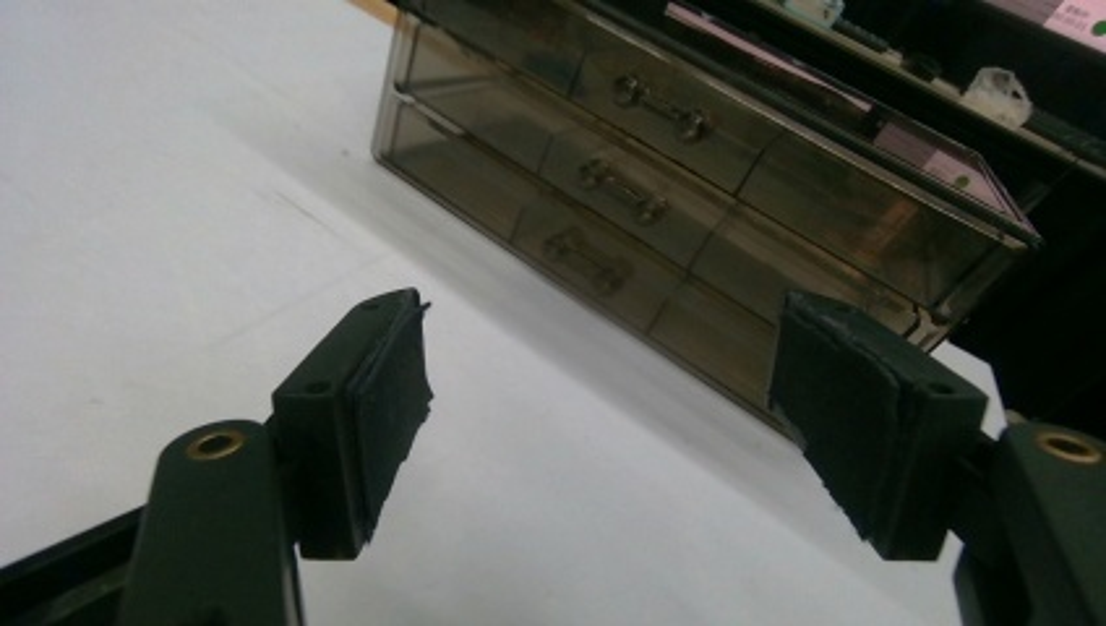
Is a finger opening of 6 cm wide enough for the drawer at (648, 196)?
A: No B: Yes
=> B
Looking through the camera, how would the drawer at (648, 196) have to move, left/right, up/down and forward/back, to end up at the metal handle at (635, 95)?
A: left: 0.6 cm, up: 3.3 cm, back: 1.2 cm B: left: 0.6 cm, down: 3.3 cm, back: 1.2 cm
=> A
